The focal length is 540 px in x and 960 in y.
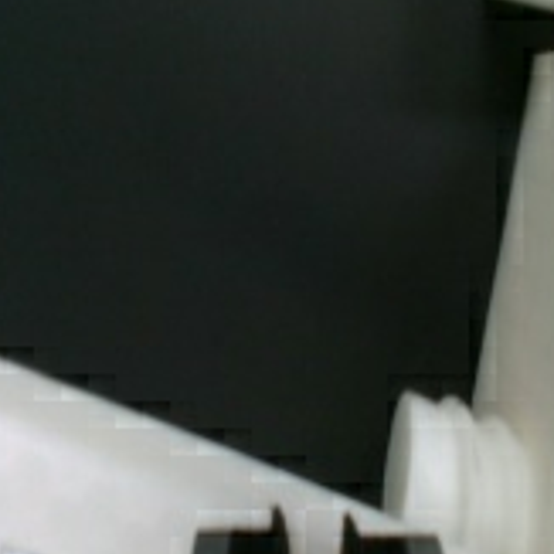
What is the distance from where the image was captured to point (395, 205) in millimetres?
142

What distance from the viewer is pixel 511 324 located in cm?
13.2

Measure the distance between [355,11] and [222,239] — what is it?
48mm

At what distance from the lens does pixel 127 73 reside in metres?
0.140

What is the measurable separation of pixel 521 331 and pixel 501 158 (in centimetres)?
2.8

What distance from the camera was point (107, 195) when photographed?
0.144 meters

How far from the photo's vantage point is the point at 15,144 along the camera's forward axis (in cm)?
14.3

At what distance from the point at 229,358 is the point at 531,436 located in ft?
0.248

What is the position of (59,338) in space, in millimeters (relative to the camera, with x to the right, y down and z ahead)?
(-59, 9, 148)

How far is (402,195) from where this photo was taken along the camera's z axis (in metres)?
0.142

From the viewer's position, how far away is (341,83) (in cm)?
13.9

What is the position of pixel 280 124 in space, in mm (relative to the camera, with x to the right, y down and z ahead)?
(1, -23, 141)

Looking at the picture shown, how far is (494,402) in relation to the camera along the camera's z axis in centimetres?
13.5

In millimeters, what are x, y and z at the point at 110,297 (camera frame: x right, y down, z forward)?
(-45, 3, 146)

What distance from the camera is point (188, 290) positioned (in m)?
0.146

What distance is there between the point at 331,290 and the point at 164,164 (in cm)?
4.8

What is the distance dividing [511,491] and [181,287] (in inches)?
3.39

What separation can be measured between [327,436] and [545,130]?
0.070 metres
